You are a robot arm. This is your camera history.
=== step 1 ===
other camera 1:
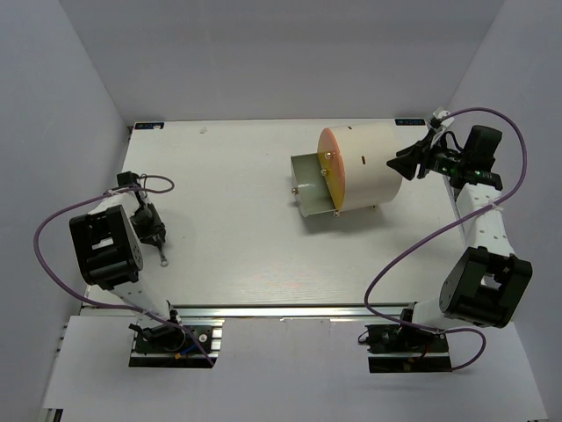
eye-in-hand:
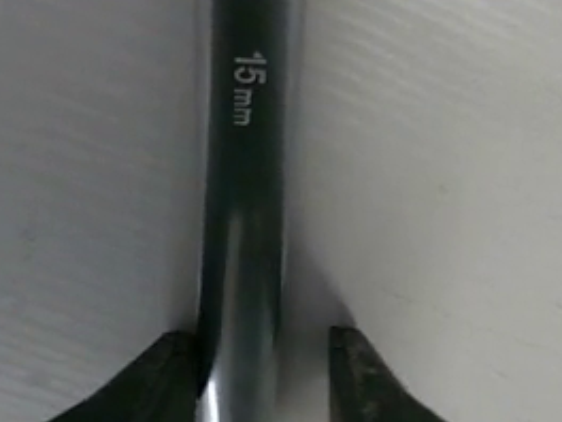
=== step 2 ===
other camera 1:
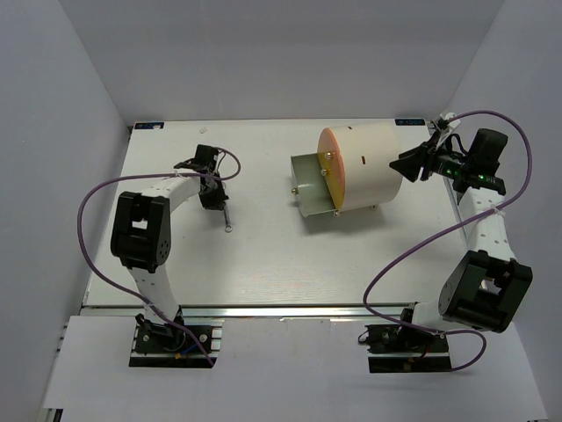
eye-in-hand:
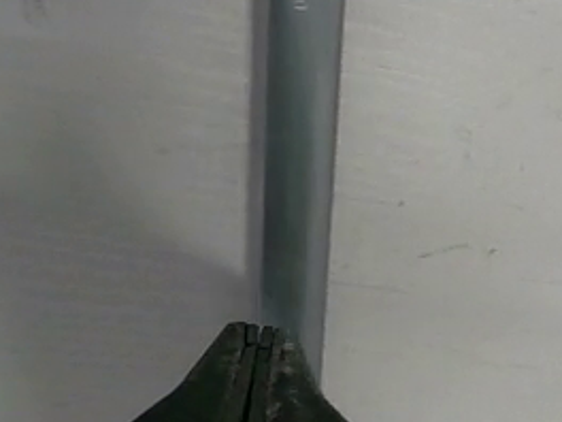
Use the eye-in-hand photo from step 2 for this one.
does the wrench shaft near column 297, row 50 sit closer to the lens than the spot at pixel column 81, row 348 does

yes

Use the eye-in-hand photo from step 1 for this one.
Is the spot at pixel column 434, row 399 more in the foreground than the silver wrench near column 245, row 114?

no

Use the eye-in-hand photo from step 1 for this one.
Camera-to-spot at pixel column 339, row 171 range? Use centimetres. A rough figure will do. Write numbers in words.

twelve centimetres

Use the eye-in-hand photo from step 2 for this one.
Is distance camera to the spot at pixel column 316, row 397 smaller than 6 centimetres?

no

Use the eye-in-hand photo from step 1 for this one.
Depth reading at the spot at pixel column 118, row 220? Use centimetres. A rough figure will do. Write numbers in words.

twelve centimetres

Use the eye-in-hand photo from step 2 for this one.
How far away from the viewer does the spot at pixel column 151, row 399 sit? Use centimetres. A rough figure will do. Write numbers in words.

seventeen centimetres

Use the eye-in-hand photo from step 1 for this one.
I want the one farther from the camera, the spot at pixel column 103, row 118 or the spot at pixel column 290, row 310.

the spot at pixel column 290, row 310

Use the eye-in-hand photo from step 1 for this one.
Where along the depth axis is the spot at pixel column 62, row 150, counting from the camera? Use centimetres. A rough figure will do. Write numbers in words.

eleven centimetres

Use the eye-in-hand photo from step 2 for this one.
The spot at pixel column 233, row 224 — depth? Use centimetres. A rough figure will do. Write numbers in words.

sixteen centimetres

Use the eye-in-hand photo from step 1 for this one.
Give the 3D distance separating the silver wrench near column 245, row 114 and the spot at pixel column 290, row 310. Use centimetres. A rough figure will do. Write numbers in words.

four centimetres

